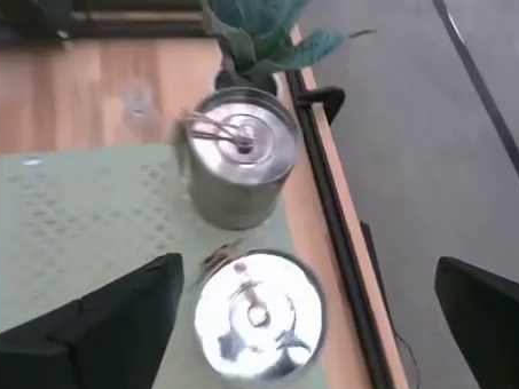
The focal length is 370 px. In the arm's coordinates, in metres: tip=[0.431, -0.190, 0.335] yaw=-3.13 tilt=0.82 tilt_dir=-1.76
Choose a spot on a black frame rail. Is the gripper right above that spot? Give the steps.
Black frame rail: pixel (333, 229)
Going straight down, the gripper lands at: (254, 324)
Offset right in the image ~ 0.135 m
Offset up in the image ~ 0.154 m
Image right, in the arm's axes = (cos(yaw), sin(yaw)) = (cos(-3.13), sin(-3.13)) = (-1.000, -0.012)
Image up, in the arm's axes = (-sin(yaw), cos(yaw)) = (0.012, -1.000)
Move = offset right * image right + offset up * image up = 0.135 * (-1.000, -0.012) + 0.154 * (0.012, -1.000) = (-0.133, -0.156) m
Goal = tip + move = (0.431, -0.190) + (-0.133, -0.156) = (0.298, -0.346) m
Distance to move = sqrt((-0.133)**2 + (-0.156)**2) = 0.205 m
Lined up (within 0.02 m)? 0.205 >= 0.02, so no
